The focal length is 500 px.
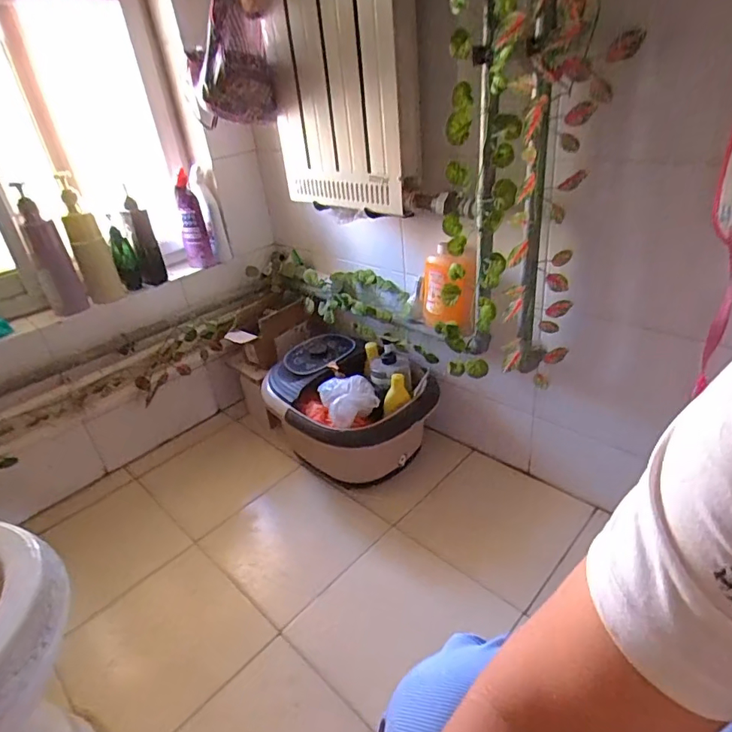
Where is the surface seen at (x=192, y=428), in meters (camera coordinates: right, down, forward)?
(-0.467, 0.169, 1.338)

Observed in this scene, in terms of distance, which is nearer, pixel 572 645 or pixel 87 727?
pixel 572 645

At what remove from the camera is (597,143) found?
28.25 inches

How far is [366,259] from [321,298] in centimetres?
18.4

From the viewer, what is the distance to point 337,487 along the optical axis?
44.81 inches

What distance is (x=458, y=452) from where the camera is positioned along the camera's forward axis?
1.200 m

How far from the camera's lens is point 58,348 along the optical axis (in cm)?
109.9

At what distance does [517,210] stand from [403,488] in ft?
2.148

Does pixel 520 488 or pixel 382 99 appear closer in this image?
pixel 382 99

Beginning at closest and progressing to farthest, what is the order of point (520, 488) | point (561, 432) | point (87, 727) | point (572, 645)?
point (572, 645) < point (87, 727) < point (561, 432) < point (520, 488)

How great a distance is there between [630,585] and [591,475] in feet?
2.826

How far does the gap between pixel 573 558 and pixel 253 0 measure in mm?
1274

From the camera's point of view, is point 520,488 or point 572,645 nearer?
point 572,645

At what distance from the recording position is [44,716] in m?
0.675

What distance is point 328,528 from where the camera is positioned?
1.071 meters

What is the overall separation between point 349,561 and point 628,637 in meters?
0.858

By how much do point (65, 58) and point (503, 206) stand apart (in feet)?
3.680

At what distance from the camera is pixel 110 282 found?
1.163 m

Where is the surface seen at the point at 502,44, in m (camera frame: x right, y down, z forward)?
(0.177, -0.416, 0.645)

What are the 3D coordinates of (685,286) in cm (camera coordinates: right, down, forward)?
(52.2, -13.0, 81.4)

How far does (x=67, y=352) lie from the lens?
111.1 centimetres

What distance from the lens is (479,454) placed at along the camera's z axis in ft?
3.894

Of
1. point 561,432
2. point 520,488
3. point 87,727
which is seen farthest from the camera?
point 520,488
